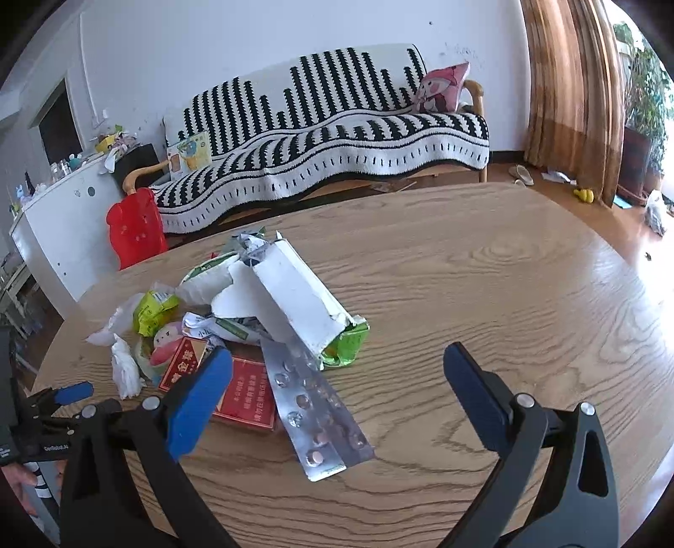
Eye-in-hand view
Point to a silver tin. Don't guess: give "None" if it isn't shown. None
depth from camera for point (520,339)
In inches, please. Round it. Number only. 7
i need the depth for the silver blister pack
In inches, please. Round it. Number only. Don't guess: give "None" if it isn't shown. 6
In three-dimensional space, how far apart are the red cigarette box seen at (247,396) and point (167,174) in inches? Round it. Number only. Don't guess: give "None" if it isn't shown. 61
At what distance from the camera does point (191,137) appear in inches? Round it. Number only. 46
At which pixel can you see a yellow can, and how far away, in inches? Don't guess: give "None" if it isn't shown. None
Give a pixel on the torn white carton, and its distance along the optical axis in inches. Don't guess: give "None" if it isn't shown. (295,304), 7 inches
